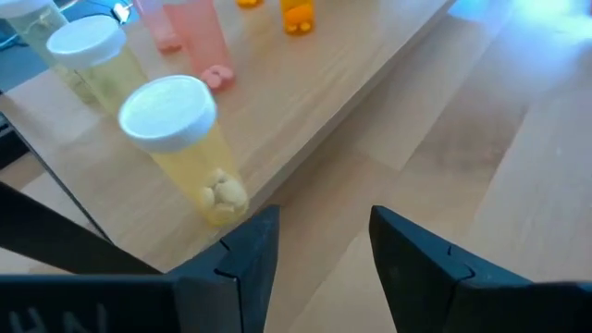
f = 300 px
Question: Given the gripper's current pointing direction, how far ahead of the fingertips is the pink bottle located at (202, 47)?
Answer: 0.087 metres

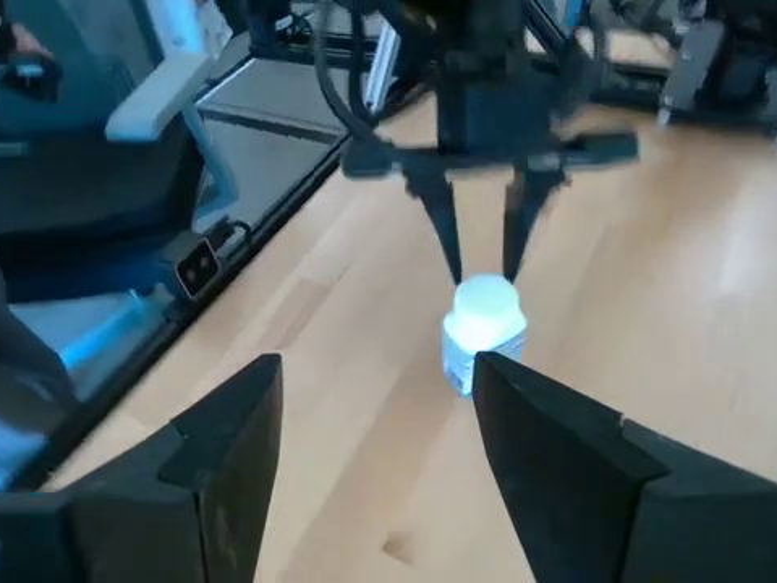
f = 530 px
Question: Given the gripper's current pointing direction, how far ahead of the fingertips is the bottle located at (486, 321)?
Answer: 0.205 metres

